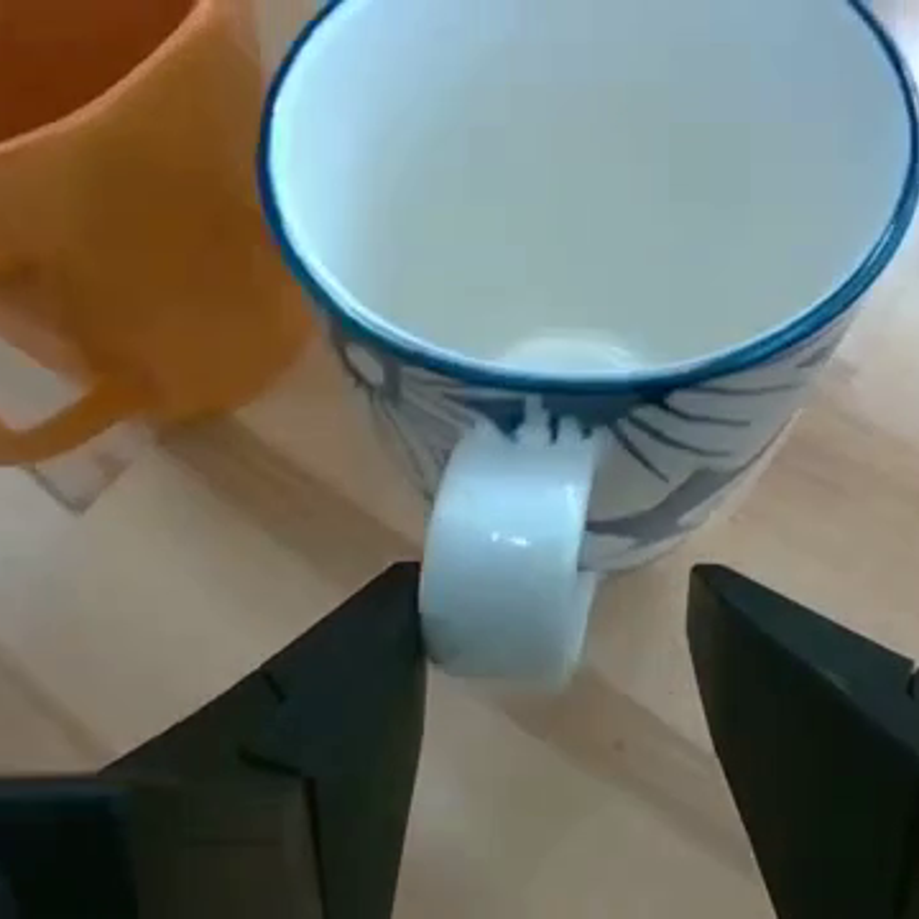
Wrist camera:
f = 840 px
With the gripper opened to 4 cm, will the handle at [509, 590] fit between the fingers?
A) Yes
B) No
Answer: A)
